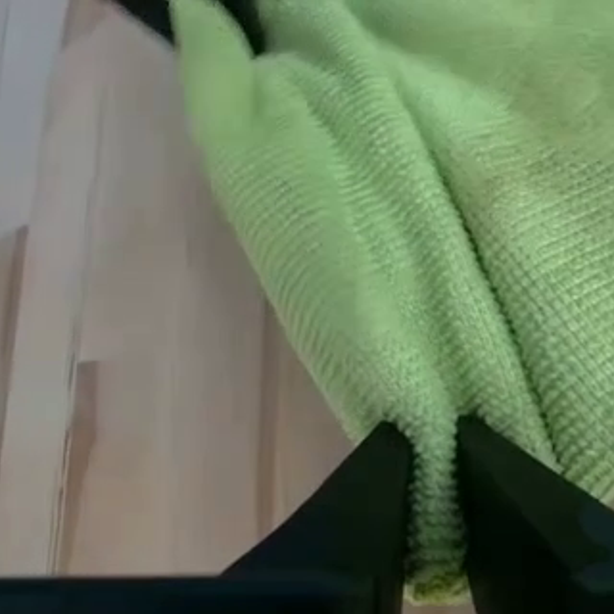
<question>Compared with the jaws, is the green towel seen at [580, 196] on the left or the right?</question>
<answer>Right.</answer>
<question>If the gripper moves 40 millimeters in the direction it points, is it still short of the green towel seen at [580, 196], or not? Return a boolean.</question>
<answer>False</answer>
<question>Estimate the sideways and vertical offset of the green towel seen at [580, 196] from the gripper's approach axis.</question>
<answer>Right 26 millimeters, then up 41 millimeters.</answer>
